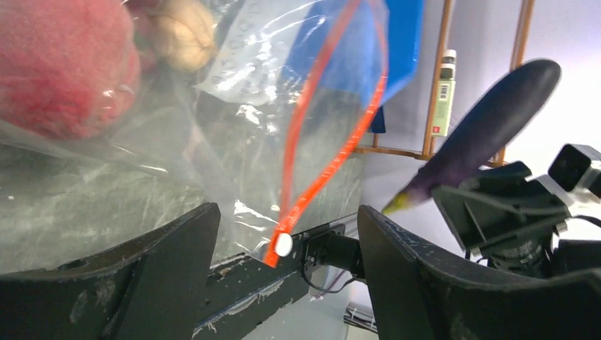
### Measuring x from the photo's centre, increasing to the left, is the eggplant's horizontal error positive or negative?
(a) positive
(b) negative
(b)

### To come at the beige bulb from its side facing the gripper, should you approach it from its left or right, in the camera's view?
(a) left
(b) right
(b)

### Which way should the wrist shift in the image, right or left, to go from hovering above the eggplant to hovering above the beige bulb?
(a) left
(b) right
(a)

